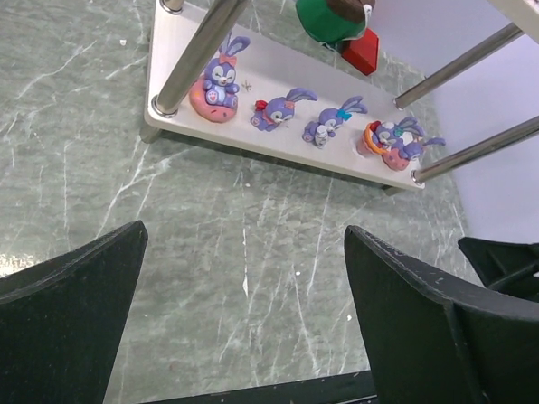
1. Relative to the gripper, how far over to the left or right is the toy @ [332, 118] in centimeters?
10.2 centimetres right.
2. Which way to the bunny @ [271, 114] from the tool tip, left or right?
Right.
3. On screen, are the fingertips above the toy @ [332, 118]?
No.
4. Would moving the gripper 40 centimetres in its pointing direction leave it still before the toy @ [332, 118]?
No.
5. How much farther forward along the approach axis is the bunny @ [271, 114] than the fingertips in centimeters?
26.5 centimetres.
